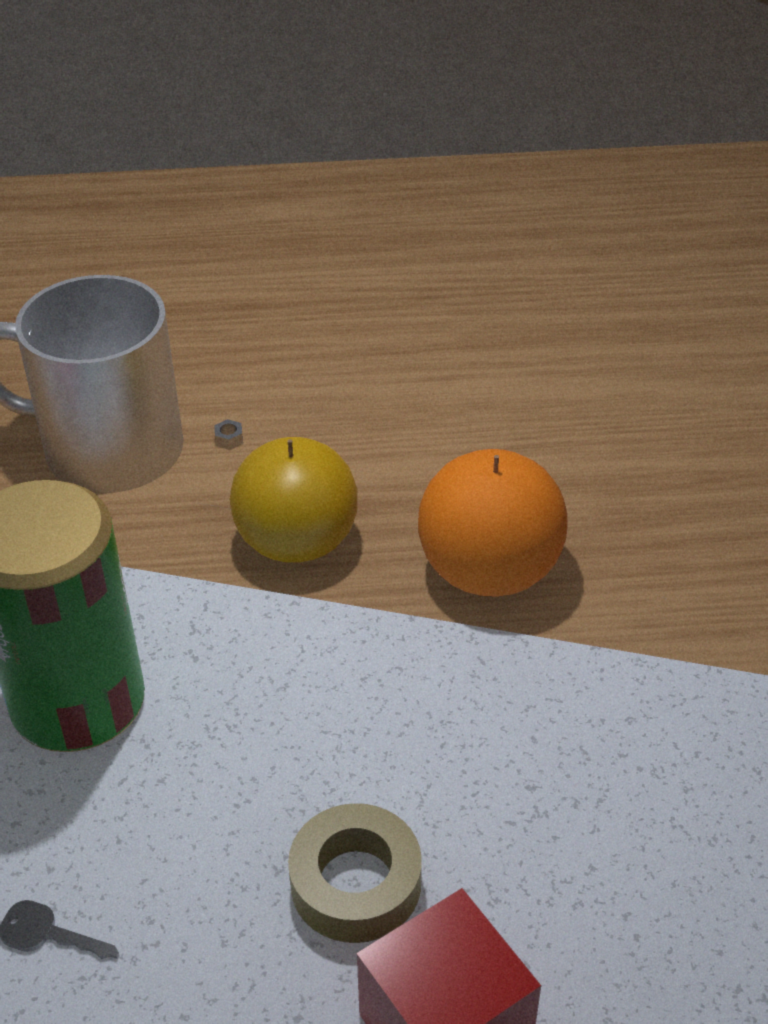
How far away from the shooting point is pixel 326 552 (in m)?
0.742

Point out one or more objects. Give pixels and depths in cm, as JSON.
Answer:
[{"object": "key", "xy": [44, 929], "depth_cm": 59.9}]

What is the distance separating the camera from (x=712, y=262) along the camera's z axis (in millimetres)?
961

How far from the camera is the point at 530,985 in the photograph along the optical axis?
1.733 ft

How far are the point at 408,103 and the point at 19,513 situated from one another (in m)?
2.604

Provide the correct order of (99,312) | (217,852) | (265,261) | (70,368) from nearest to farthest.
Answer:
(217,852) → (70,368) → (99,312) → (265,261)

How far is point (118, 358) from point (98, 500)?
0.143 metres

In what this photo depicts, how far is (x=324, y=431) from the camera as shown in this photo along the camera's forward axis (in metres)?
0.837

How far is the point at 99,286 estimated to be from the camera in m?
0.795

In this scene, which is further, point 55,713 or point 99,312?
point 99,312

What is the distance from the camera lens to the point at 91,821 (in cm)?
64.1

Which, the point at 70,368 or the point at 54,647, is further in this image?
the point at 70,368

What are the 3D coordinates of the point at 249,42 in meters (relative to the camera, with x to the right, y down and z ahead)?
(-0.313, -1.092, 3.266)

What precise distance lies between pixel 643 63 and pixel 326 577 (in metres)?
2.712

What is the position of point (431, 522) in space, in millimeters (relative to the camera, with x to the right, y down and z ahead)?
(24, 5, 709)

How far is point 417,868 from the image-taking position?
60.0 cm

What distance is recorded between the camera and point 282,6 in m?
3.402

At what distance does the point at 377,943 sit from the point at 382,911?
45mm
